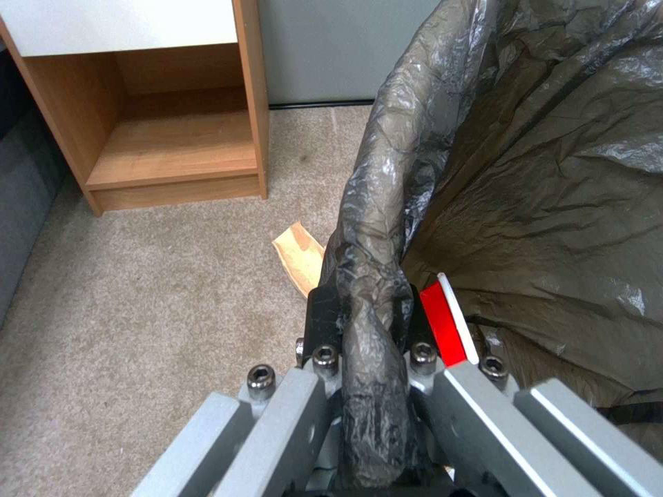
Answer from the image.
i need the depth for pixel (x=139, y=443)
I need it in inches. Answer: around 19.6 in
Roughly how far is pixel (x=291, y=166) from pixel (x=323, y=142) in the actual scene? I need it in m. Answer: around 0.113 m
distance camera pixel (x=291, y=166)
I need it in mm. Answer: around 847 mm
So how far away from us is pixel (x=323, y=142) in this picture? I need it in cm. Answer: around 90.0 cm
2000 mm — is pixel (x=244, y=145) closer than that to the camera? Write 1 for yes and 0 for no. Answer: 1
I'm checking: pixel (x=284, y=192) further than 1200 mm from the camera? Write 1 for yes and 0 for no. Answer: 0
